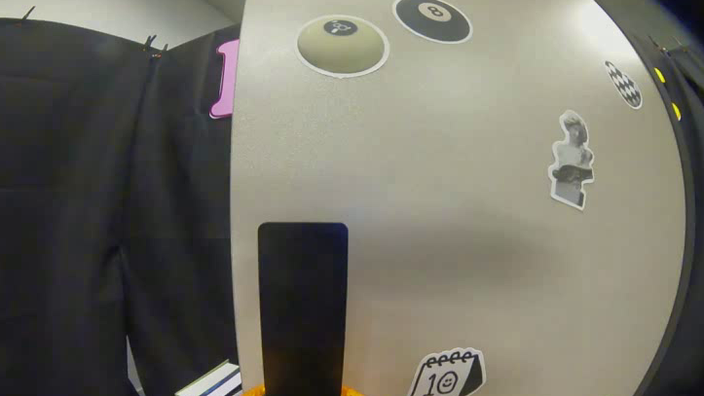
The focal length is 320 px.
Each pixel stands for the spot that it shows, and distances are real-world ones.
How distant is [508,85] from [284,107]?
122 mm

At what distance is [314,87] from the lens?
0.149 metres

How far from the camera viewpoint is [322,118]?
146mm

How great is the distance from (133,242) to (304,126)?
0.728 meters

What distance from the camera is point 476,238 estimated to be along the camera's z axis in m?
0.143

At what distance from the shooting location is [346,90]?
149mm

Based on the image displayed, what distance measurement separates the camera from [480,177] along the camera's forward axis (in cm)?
14.6

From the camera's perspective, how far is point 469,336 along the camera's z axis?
13.8 cm

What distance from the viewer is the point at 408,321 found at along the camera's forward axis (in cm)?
13.7

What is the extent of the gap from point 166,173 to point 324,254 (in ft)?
2.312

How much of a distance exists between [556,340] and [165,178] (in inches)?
30.69

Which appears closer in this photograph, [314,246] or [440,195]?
[314,246]

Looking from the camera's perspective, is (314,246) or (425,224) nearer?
(314,246)

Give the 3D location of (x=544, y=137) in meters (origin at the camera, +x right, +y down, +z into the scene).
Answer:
(0.106, -0.043, 0.150)

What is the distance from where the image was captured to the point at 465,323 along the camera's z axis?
138 mm

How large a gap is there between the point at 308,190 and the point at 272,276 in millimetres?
49

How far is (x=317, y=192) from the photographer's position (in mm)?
141

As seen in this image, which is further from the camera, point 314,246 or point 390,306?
point 390,306

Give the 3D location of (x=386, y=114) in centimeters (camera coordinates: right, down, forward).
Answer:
(1.7, -4.6, 14.7)

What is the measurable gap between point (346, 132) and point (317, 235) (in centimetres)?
6.1

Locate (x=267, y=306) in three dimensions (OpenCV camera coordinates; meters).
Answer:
(-0.031, 0.045, 0.107)
